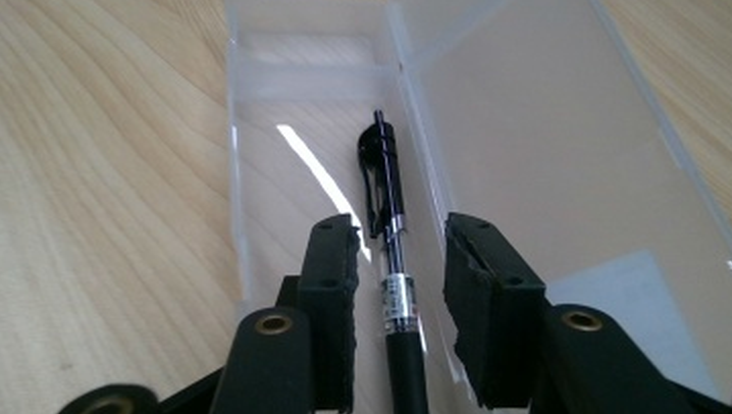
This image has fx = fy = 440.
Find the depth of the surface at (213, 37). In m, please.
0.204 m

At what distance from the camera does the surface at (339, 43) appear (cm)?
21.7 cm

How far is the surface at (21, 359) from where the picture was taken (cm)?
12.9 cm

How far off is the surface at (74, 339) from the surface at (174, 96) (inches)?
4.0 in

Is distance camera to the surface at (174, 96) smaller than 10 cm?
no

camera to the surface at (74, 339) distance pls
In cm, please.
13.4 cm

